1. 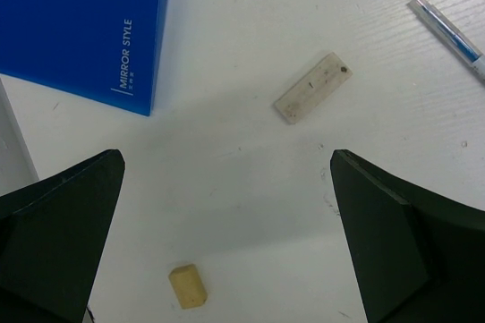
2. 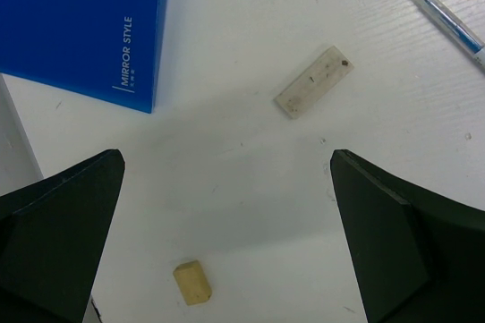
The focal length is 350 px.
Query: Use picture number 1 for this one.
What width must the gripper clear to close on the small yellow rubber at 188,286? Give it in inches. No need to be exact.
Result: 1
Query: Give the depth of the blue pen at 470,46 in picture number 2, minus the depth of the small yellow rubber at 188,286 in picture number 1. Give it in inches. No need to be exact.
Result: -3
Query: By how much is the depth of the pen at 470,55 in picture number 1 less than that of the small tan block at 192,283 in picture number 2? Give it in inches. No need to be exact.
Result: 3
